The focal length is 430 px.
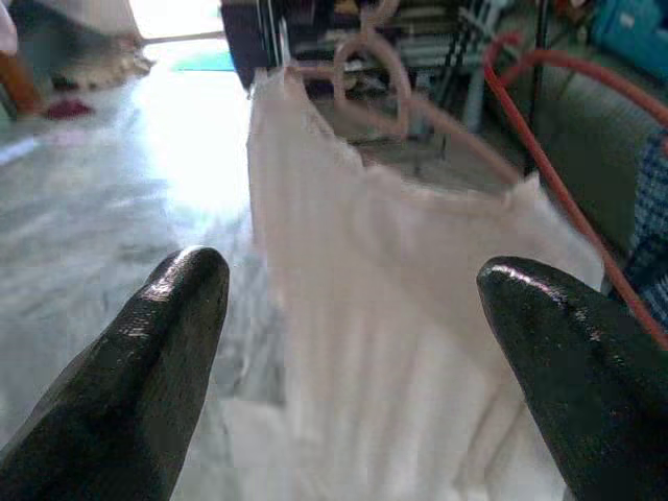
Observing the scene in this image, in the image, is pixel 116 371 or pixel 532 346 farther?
pixel 532 346

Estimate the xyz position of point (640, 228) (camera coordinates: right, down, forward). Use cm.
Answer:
(43.5, -3.5, 59.4)

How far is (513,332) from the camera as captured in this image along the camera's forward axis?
0.088m

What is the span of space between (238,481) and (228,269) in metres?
0.818

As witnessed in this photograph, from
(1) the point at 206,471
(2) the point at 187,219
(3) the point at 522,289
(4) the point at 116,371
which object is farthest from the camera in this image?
(2) the point at 187,219

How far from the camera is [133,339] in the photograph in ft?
0.209

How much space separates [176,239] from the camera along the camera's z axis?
1.183 m

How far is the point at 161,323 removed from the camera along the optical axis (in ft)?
0.222

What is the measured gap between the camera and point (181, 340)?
72 millimetres

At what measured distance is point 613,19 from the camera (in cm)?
105.1

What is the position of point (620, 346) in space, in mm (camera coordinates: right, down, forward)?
(45, 15, 66)

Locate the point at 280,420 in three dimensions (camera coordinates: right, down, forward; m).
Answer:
(-0.113, 0.340, 0.853)

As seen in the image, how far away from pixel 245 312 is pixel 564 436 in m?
0.982

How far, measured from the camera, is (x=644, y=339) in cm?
6.7

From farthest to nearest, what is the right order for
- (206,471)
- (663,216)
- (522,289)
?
(206,471) → (663,216) → (522,289)

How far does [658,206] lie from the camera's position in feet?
1.851

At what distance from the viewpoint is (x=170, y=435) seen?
7.0 centimetres

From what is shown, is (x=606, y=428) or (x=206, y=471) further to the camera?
(x=206, y=471)

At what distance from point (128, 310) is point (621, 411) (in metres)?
0.079

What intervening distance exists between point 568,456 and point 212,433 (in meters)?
0.878

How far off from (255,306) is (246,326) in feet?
0.189

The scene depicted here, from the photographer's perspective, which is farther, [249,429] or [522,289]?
[249,429]
